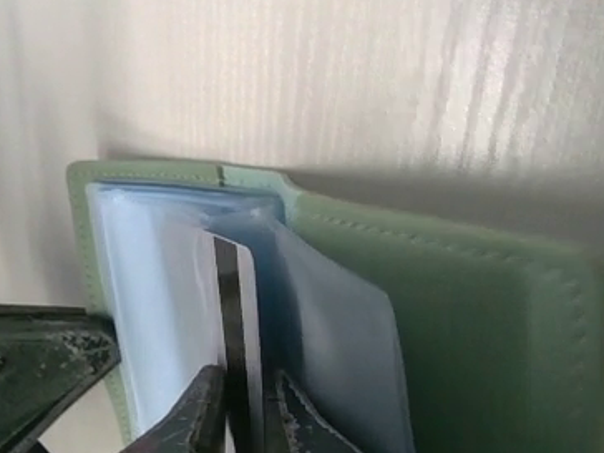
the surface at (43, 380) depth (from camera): 186 mm
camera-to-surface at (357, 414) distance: 117 mm
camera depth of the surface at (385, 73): 117 mm
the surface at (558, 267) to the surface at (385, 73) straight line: 44 mm
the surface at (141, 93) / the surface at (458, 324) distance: 105 mm
